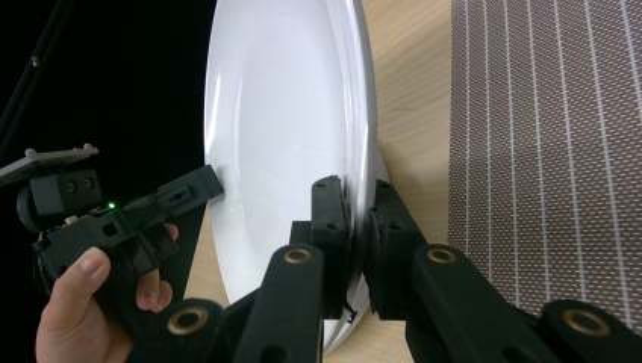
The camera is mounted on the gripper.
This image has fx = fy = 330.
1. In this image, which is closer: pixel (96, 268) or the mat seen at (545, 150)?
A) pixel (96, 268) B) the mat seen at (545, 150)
B) the mat seen at (545, 150)
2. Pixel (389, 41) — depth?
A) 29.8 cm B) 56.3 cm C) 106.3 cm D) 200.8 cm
A) 29.8 cm
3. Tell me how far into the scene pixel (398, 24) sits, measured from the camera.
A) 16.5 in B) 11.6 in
B) 11.6 in
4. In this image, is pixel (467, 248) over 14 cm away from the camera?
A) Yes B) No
A) Yes
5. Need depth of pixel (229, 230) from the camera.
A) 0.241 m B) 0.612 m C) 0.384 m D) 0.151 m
A) 0.241 m
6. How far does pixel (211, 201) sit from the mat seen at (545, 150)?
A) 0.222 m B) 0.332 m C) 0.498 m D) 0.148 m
A) 0.222 m
